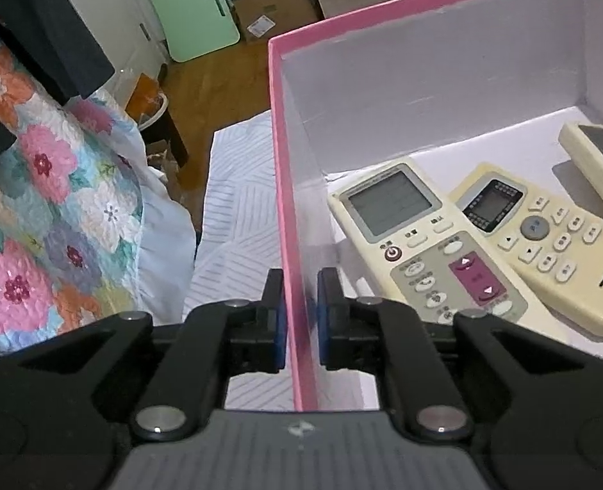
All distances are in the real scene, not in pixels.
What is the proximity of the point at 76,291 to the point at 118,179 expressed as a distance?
301 millimetres

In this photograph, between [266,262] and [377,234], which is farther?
[266,262]

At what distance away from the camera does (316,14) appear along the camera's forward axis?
6.272 feet

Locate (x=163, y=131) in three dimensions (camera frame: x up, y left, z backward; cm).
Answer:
(36.7, 45.7, -150.1)

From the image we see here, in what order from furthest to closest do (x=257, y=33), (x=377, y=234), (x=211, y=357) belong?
(x=257, y=33)
(x=377, y=234)
(x=211, y=357)

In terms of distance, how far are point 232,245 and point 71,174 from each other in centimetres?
76.2

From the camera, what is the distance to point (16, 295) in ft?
2.116

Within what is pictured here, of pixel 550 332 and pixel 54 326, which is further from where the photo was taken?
pixel 54 326

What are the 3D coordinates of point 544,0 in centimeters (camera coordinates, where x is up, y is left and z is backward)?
(13.6, -14.3, -22.5)

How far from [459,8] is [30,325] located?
732mm

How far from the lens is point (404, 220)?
220 millimetres

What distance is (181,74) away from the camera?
7.107 feet

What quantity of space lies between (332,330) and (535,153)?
0.234m

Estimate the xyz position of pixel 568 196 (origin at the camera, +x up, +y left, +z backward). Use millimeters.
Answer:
(23, -155, -246)

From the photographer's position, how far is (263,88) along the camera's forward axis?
5.988 feet

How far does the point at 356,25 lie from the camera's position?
0.774 feet

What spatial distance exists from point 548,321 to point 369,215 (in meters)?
0.100

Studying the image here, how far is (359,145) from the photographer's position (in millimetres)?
297

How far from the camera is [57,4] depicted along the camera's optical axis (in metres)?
0.628

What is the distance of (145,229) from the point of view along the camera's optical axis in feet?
3.410

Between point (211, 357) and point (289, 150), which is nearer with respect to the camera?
point (211, 357)

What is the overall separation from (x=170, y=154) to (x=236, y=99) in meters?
0.453

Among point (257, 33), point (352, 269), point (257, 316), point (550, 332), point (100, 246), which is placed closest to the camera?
point (257, 316)
